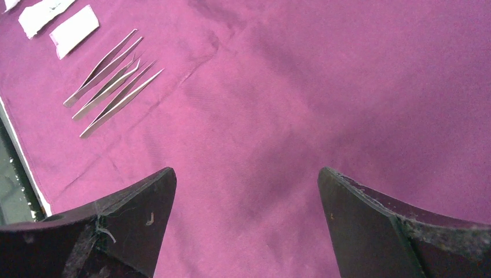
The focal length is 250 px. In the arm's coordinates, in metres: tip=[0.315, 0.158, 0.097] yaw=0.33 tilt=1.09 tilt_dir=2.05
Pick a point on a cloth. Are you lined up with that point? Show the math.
Cloth: at (340, 84)
Going straight down, the gripper lands at: (274, 178)
Gap right in the image ≈ 0.064 m
Gap up in the image ≈ 0.086 m
Image right, in the arm's axes = (cos(yaw), sin(yaw)) = (cos(0.33), sin(0.33)) = (0.946, 0.324)
Image up, in the arm's axes = (-sin(yaw), cos(yaw)) = (-0.324, 0.946)
Move = gap right × image right + gap up × image up = 0.064 × (0.946, 0.324) + 0.086 × (-0.324, 0.946) = (0.033, 0.102) m
Goal = tip + move = (0.315, 0.158) + (0.033, 0.102) = (0.348, 0.260) m
Length of the move = √(0.033² + 0.102²) = 0.107 m
Lined up (within 0.02 m)? 0.107 ≥ 0.02, so no
